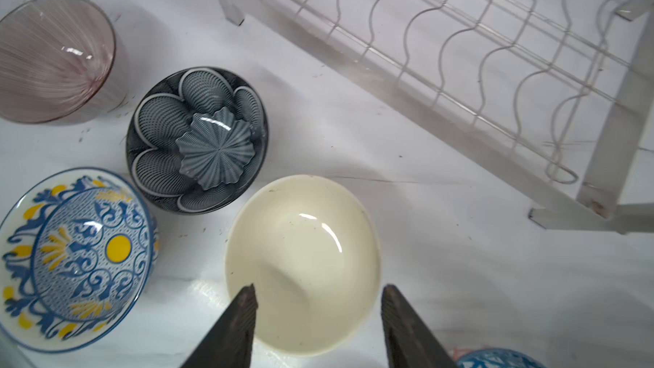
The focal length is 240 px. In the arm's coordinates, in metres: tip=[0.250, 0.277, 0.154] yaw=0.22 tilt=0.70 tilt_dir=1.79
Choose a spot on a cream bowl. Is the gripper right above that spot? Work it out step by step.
Cream bowl: at (301, 249)
Spot straight below the gripper: (313, 254)
Error right in the picture ≈ -0.010 m
Error up in the picture ≈ 0.004 m
Picture right, in the arm's axes = (cos(yaw), sin(yaw)) = (cos(0.22), sin(0.22)) = (0.976, 0.218)
Picture up, in the arm's axes = (-sin(yaw), cos(yaw)) = (-0.218, 0.976)
Move = error right × picture right + error up × picture up = -0.010 × (0.976, 0.218) + 0.004 × (-0.218, 0.976) = (-0.011, 0.002) m
New position = tip + move = (0.250, 0.277) + (-0.011, 0.002) = (0.239, 0.279) m
Distance to move = √((-0.011)² + 0.002²) = 0.011 m
Lined up (within 0.02 m)? 0.011 < 0.02, so yes
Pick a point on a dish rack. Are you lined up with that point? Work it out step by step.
Dish rack: at (515, 51)
Spot straight below the gripper: (313, 254)
Error right in the picture ≈ 0.229 m
Error up in the picture ≈ 0.201 m
Picture right, in the arm's axes = (cos(yaw), sin(yaw)) = (cos(0.22), sin(0.22)) = (0.976, 0.218)
Picture up, in the arm's axes = (-sin(yaw), cos(yaw)) = (-0.218, 0.976)
Move = error right × picture right + error up × picture up = 0.229 × (0.976, 0.218) + 0.201 × (-0.218, 0.976) = (0.180, 0.246) m
New position = tip + move = (0.250, 0.277) + (0.180, 0.246) = (0.430, 0.523) m
Distance to move = √(0.180² + 0.246²) = 0.305 m
Lined up (within 0.02 m)? 0.305 ≥ 0.02, so no
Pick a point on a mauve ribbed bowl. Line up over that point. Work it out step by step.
Mauve ribbed bowl: at (52, 57)
Spot straight below the gripper: (313, 254)
Error right in the picture ≈ -0.258 m
Error up in the picture ≈ 0.180 m
Picture right, in the arm's axes = (cos(yaw), sin(yaw)) = (cos(0.22), sin(0.22)) = (0.976, 0.218)
Picture up, in the arm's axes = (-sin(yaw), cos(yaw)) = (-0.218, 0.976)
Move = error right × picture right + error up × picture up = -0.258 × (0.976, 0.218) + 0.180 × (-0.218, 0.976) = (-0.291, 0.119) m
New position = tip + move = (0.250, 0.277) + (-0.291, 0.119) = (-0.041, 0.396) m
Distance to move = √((-0.291)² + 0.119²) = 0.314 m
Lined up before the move (within 0.02 m)? 0.314 ≥ 0.02, so no
